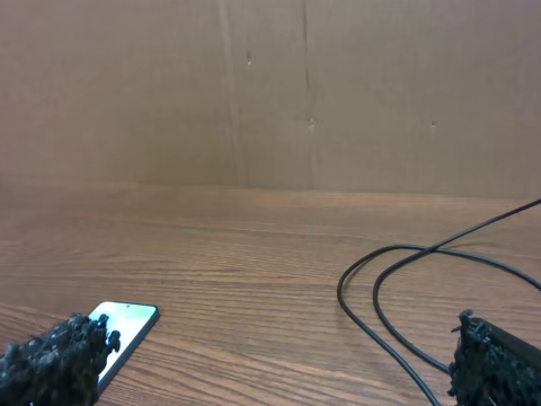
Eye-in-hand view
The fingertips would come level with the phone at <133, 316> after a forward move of 221 mm.
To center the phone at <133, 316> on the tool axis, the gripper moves 158 mm to the left and 194 mm down.
